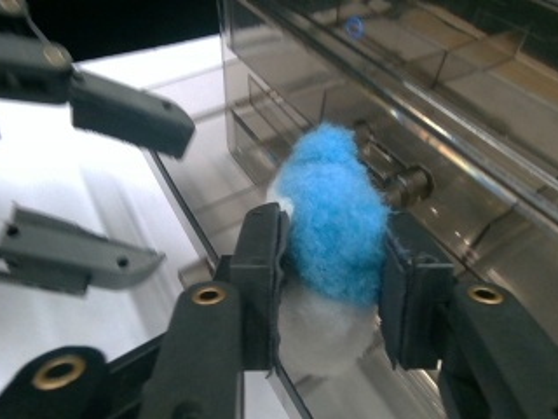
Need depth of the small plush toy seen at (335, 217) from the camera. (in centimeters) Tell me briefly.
Somewhere near 8.7 cm.
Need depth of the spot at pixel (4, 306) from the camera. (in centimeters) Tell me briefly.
Somewhere near 17.3 cm.
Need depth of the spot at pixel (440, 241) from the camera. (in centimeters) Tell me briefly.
Somewhere near 11.3 cm.
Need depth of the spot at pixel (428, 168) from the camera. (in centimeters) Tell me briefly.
Somewhere near 10.6 cm.
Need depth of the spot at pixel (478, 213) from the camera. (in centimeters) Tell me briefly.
Somewhere near 9.9 cm.
